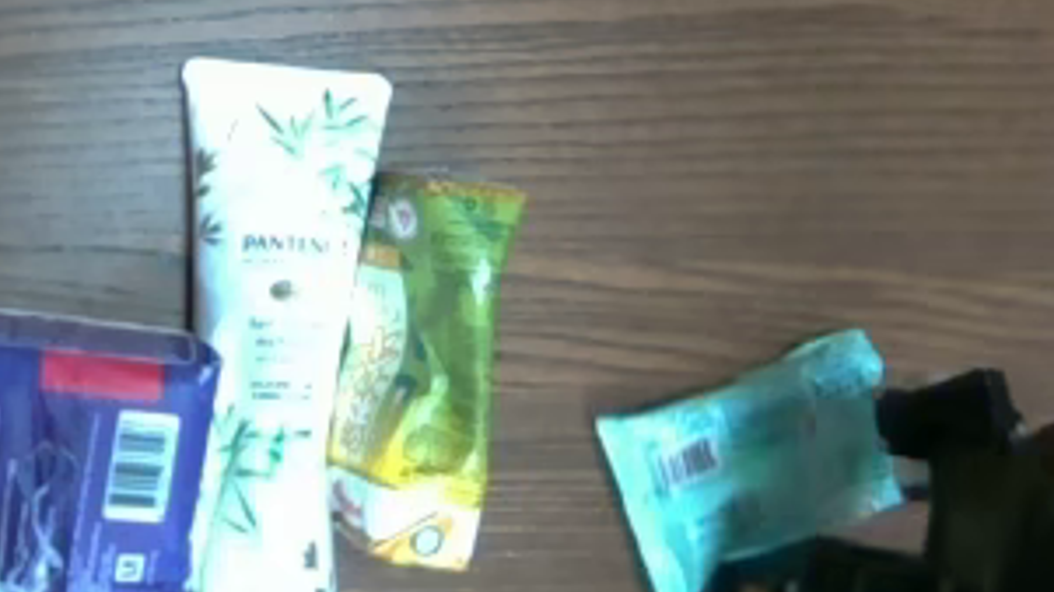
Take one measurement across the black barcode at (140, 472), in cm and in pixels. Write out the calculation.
Real size ≈ 3.4 cm
Endpoints: (132, 520), (151, 410)
Size in pixels = √((151 - 132)² + (520 - 410)²) = 112 px
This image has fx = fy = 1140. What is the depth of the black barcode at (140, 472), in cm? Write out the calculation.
Distance from the camera = focal length × real size / size in pixels = 1140 × 3.4 / 112 = 34.6 cm
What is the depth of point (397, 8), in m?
0.446
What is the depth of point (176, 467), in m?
0.354
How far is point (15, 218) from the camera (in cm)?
39.7
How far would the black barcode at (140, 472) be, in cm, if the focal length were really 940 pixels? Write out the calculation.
Distance from the camera = focal length × real size / size in pixels = 940 × 3.4 / 112 = 28.5 cm
